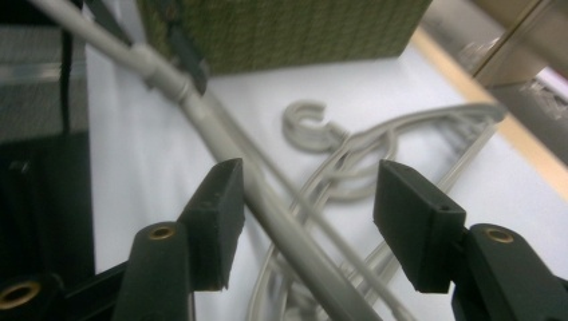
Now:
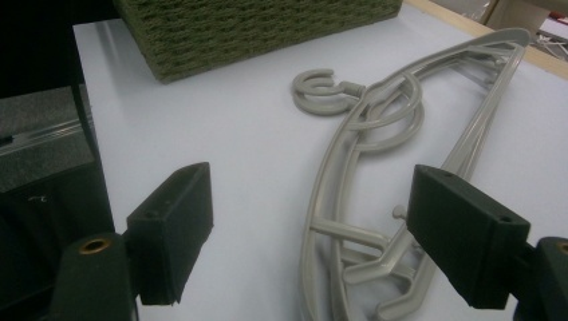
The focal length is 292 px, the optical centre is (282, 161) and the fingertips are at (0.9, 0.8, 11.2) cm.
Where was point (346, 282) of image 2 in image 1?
out of view
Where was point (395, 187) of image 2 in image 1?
[352, 236]
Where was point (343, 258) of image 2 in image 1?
[289, 298]
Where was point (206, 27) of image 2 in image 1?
[215, 39]
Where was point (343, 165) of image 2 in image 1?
[312, 205]
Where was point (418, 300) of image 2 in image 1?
out of view
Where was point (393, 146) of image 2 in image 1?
[359, 196]
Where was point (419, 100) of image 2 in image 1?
[394, 156]
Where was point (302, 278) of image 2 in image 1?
[250, 307]
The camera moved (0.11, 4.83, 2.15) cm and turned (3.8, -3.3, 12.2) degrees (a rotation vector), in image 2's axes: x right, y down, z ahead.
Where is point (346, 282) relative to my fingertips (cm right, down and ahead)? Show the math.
Match in image 1: out of view, so can't triangulate
Estimated depth ≈ 17.6 cm
Right of the camera = (x − centre x) × depth ÷ focal length = (346 − 282) × 17.6 ÷ 292 = 3.9 cm
Down from the camera = (y − centre y) × depth ÷ focal length = (282 − 161) × 17.6 ÷ 292 = 7.3 cm
From the fingertips = (right, down, depth) − fingertips = (3.9, 7.3, 17.6) − (0.9, 0.8, 11.2) = (3.0, 6.5, 6.4) cm
Between the fingers? no
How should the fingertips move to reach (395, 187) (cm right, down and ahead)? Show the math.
Match in image 1: (352, 236)
Lens distortion: small
Corrected for the turn = (352, 236) rotated by (-3.8, 3.3, -12.2) degrees = (388, 239)
Shift in y = 239 − 187 = 52 px
Pixels from centre = 239 − 161 = 78 px
Depth = (focal length × move down − pixels from centre × move ahead) ÷ shift = (292 × 4.83 − 78 × 2.15) ÷ 52 = (1410.36 − 167.7) ÷ 52 = 1242.66 ÷ 52 = 23.9 cm
Right of the camera = (x − centre x) × depth ÷ focal length = (395 − 282) × 23.9 ÷ 292 = 9.2 cm
Down from the camera = (y − centre y) × depth ÷ focal length = (187 − 161) × 23.9 ÷ 292 = 2.1 cm
From the fingertips = (right, down, depth) − fingertips = (9.2, 2.1, 23.9) − (0.9, 0.8, 11.2) = (8.3, 1.3, 12.7) cm
Between the fingers? no
